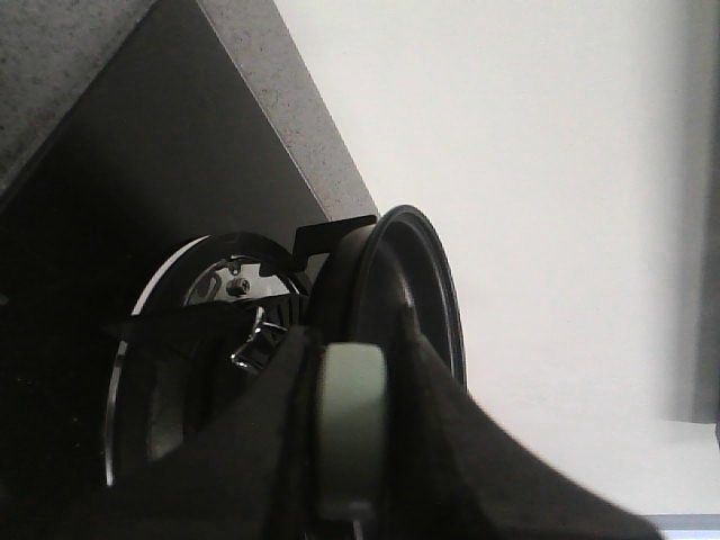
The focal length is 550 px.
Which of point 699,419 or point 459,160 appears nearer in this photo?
point 459,160

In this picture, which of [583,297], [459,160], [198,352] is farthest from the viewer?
[583,297]

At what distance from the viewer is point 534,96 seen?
422mm

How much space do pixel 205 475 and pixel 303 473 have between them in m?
0.03

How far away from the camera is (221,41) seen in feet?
1.07

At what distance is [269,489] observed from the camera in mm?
59

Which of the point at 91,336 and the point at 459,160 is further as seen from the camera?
the point at 459,160

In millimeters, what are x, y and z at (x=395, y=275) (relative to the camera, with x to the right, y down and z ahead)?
(18, 16, 289)

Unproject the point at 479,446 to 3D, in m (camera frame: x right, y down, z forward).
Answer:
(0.016, 0.027, 0.074)

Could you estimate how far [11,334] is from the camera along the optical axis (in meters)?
0.17

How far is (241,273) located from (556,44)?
275 mm

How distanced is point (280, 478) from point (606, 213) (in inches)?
19.54

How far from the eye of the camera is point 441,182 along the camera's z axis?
503mm

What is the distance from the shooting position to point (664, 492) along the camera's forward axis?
946 mm

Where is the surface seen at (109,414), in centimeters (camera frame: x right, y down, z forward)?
(-8.8, 5.9, 19.5)

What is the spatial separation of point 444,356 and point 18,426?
21.3 cm

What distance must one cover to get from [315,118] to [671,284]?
0.40 meters

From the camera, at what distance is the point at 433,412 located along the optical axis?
0.08 meters

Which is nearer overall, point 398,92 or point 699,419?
point 398,92

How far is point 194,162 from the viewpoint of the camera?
0.28m

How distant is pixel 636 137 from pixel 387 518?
0.42 meters

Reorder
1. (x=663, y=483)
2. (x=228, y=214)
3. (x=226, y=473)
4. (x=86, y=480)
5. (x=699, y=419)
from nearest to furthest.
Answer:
(x=226, y=473) < (x=86, y=480) < (x=228, y=214) < (x=699, y=419) < (x=663, y=483)

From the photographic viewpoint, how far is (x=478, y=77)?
1.370ft
